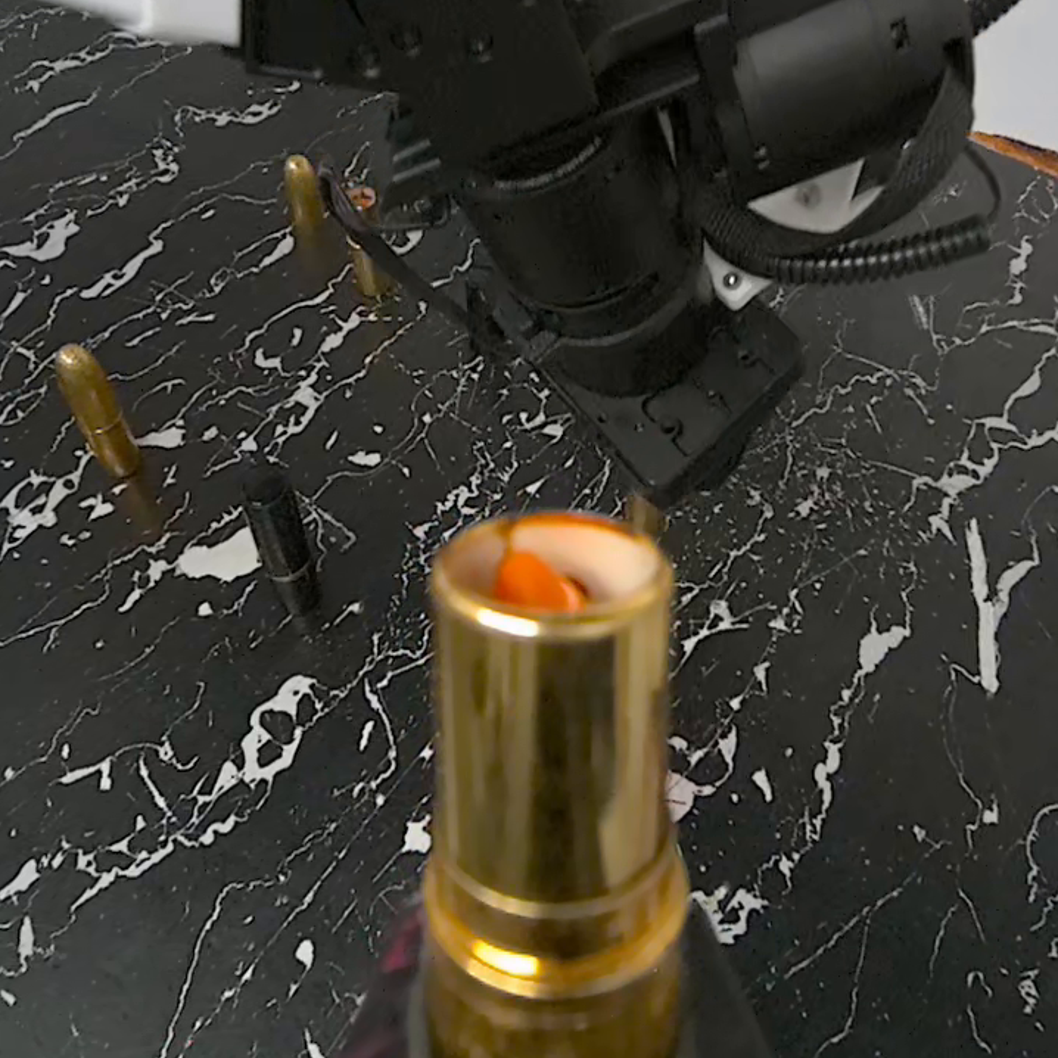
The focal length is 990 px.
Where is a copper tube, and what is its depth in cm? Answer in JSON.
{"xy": [556, 883], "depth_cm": 6.3}
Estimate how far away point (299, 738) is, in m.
0.387
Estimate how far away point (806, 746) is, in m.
0.389
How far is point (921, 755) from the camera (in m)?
0.388
